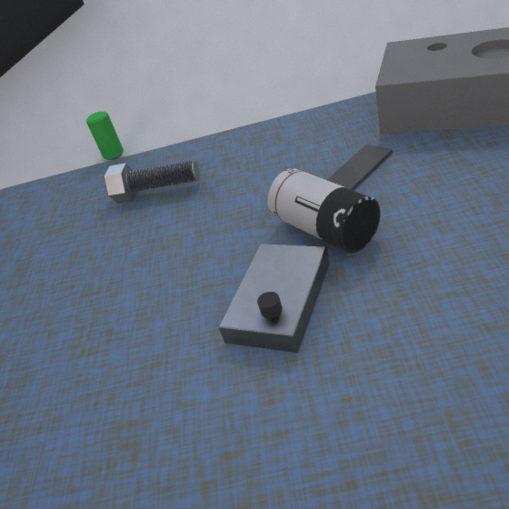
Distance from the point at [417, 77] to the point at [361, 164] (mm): 72
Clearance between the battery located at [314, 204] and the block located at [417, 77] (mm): 91
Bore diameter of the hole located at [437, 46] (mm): 14
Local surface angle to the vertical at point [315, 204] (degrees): 50
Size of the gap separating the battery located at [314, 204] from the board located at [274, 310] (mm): 5
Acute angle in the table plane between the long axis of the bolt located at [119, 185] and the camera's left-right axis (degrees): 4
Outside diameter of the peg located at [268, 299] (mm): 11
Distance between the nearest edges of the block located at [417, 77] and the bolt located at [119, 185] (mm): 137
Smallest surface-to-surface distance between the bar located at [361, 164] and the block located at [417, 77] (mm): 20
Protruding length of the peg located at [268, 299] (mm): 8
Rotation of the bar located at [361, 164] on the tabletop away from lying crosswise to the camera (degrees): 48
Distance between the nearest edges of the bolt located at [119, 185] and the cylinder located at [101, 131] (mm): 56
